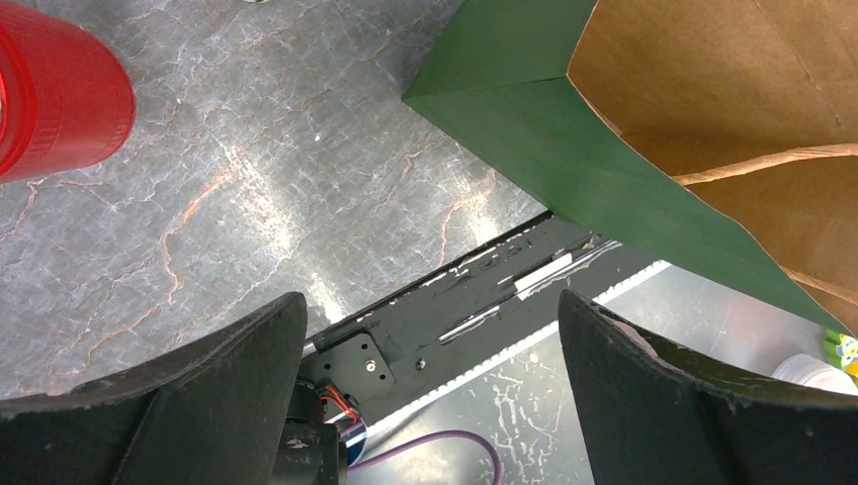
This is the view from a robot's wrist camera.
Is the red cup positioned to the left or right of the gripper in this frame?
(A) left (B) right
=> (A) left
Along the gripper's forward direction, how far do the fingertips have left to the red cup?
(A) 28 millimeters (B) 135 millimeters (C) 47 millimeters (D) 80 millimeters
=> (B) 135 millimeters
